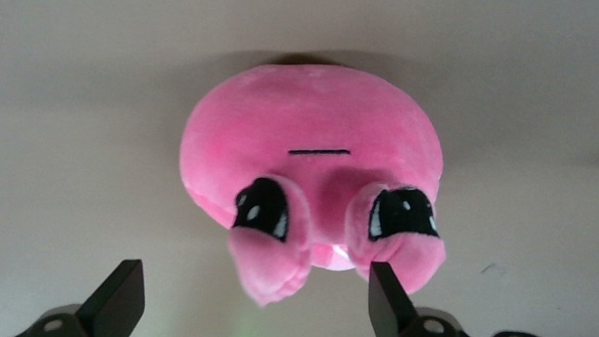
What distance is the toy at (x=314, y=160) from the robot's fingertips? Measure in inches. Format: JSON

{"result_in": 3.1}

